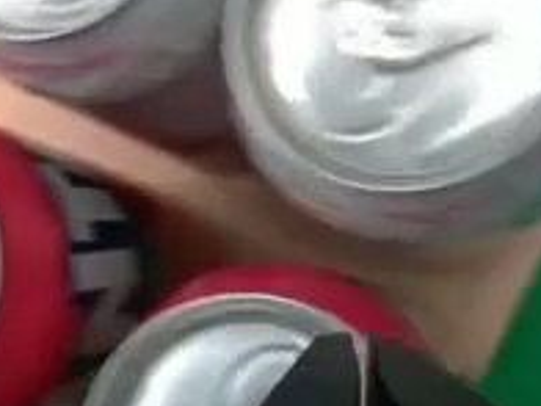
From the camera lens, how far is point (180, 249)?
0.27m

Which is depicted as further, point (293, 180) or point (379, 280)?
point (379, 280)

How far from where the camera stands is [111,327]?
0.18 meters

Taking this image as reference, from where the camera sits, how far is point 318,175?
136 mm

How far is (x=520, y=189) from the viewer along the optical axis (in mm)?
140

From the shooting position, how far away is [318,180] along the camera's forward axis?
138mm

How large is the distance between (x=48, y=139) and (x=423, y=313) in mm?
130

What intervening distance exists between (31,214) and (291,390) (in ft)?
0.28

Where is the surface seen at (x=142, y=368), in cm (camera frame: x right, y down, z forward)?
(-2.0, 2.6, 14.1)

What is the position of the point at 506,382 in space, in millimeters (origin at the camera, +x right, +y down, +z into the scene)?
(75, 57, 283)

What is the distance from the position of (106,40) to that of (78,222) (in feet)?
0.12

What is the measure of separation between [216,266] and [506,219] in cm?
13.0

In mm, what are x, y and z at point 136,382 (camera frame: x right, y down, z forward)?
(-21, 28, 142)

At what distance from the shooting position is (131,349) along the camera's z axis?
0.14 meters

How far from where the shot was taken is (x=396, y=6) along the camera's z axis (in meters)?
0.14

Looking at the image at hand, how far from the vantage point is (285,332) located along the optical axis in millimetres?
133

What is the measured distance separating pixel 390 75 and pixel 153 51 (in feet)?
0.15

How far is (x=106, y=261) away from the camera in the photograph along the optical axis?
0.17 meters

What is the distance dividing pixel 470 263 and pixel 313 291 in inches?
4.58
